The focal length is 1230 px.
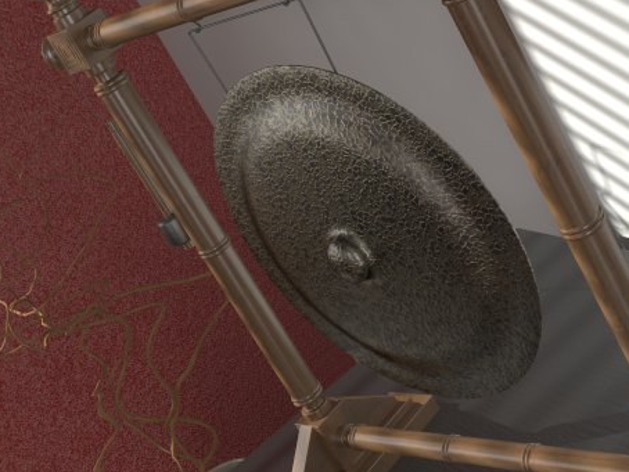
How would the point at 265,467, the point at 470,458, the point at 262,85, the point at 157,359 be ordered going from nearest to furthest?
the point at 262,85 < the point at 470,458 < the point at 265,467 < the point at 157,359

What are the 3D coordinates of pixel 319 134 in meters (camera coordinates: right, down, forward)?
(0.00, -0.06, 0.79)

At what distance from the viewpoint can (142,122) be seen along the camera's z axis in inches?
37.3

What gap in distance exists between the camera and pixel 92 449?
221 centimetres

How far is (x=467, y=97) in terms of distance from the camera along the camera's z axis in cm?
137

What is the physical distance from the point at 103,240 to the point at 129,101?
4.11 ft

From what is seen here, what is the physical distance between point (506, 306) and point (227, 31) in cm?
117

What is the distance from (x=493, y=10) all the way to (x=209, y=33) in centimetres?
134

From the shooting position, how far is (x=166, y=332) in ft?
7.35

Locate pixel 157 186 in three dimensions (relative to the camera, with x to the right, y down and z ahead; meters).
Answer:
(-0.12, -0.04, 0.97)

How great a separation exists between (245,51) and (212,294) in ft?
1.86

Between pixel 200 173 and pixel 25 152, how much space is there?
309 millimetres

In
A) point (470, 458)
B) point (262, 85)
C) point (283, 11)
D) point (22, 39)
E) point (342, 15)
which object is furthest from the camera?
point (22, 39)

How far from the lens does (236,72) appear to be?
1.95m

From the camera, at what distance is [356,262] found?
82 cm

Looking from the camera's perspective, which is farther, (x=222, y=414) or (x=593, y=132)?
(x=222, y=414)

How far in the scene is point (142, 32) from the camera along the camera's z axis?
0.86 meters

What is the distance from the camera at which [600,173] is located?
48.8 inches

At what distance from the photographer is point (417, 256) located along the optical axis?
2.61ft

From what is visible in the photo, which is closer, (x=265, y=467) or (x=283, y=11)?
(x=265, y=467)

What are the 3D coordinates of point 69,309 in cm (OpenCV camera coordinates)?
(-42, 13, 216)

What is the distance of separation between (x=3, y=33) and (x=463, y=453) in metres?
1.38
